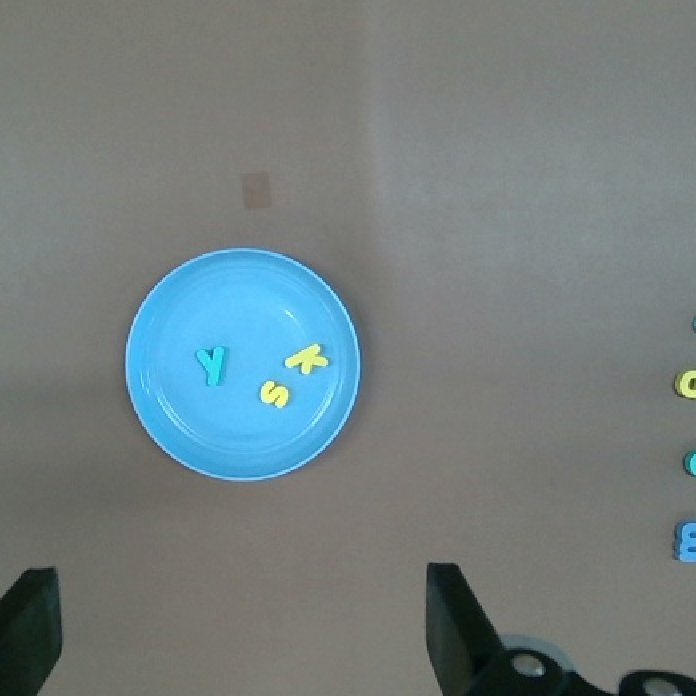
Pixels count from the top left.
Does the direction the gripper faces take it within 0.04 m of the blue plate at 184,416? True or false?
False

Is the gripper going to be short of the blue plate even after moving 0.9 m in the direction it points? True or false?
False

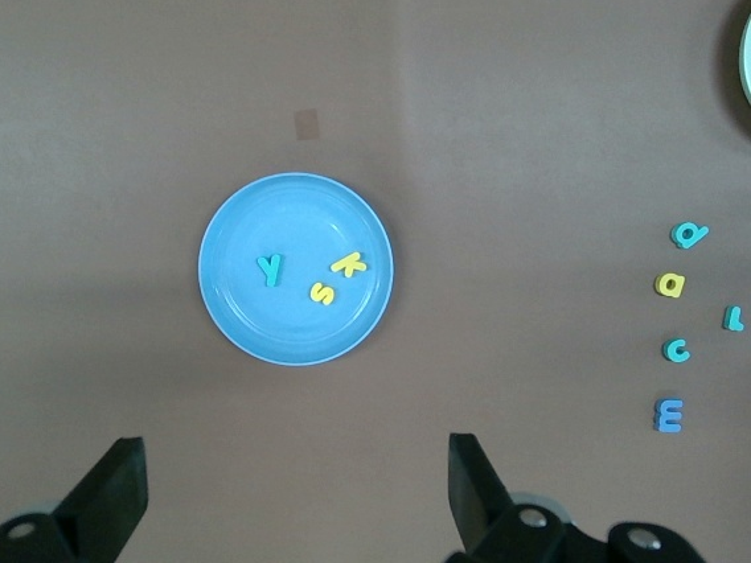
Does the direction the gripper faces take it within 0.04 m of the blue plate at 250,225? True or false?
False

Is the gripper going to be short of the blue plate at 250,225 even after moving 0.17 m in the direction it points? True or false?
True

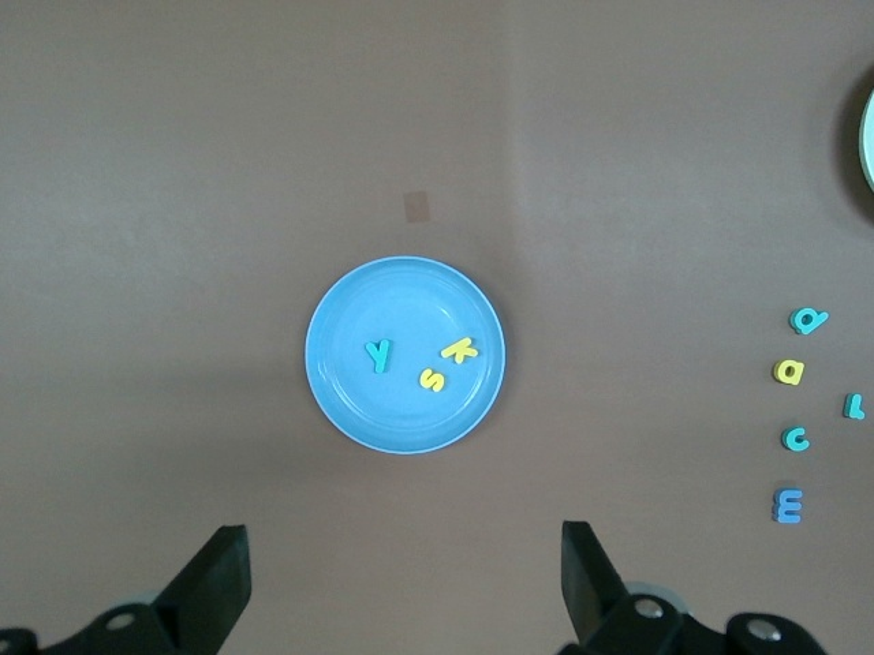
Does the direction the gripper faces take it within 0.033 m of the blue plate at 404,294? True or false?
False

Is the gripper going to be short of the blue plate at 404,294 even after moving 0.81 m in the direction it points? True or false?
False

